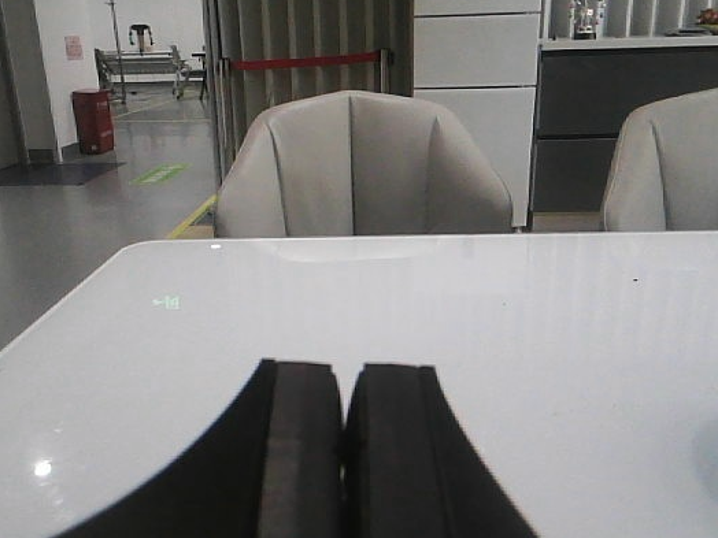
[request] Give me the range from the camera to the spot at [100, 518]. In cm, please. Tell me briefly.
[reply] About 7.3 centimetres.
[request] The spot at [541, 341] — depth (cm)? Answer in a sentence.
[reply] The depth is 60.1 centimetres.
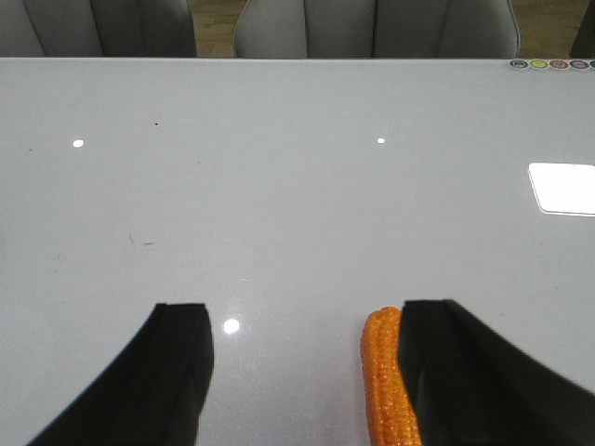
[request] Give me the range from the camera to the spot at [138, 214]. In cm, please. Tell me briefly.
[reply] About 51.4 centimetres.
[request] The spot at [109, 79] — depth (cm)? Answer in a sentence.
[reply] The depth is 72.7 centimetres.
